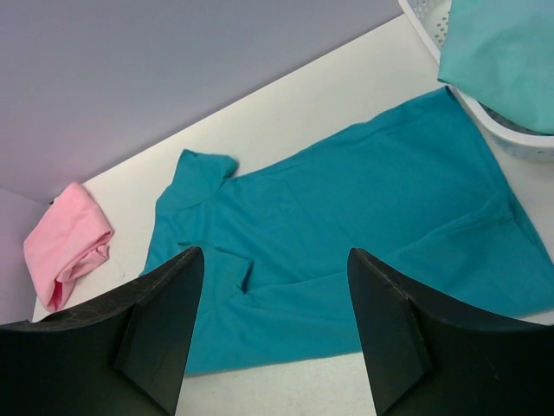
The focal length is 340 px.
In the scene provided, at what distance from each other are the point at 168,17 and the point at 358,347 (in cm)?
53.8

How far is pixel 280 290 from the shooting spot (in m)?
0.477

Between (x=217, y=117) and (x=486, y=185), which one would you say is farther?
(x=217, y=117)

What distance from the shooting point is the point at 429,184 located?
0.431 meters

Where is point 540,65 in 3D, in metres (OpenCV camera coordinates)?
(0.268, -0.143, 0.340)

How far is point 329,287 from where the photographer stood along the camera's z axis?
0.445 m

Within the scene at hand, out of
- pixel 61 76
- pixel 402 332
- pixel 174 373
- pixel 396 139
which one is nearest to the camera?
pixel 402 332

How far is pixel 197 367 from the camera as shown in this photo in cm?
49.8

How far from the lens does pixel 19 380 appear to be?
51 mm

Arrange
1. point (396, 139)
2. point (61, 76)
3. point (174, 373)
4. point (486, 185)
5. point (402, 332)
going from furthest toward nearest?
point (61, 76) > point (396, 139) > point (486, 185) > point (174, 373) > point (402, 332)

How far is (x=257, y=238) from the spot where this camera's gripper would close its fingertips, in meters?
0.381

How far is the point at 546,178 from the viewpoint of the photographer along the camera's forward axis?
37.3 cm

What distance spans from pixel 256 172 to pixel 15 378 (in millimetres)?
535

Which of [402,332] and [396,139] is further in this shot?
[396,139]

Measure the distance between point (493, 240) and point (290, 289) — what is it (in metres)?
0.253

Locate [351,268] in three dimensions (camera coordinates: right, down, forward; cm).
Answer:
(3.1, 2.5, 13.9)

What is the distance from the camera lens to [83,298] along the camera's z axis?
69.0 centimetres

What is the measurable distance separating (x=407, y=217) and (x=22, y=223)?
90.2 cm

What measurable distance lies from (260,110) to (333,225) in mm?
282

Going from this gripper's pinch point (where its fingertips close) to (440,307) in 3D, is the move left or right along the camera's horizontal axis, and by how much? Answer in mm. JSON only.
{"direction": "right", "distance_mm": 42}

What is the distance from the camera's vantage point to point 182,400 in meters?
0.495

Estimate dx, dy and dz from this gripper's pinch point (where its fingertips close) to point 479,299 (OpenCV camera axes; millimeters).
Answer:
(222, 80, 212)

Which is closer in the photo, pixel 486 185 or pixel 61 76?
pixel 486 185

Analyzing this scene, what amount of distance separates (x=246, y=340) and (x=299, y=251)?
143mm

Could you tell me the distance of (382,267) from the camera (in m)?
0.113

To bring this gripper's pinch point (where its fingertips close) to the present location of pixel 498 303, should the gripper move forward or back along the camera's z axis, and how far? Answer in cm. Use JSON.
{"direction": "forward", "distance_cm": 20.3}

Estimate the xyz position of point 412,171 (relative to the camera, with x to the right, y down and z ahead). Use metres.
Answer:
(0.181, -0.047, 0.449)
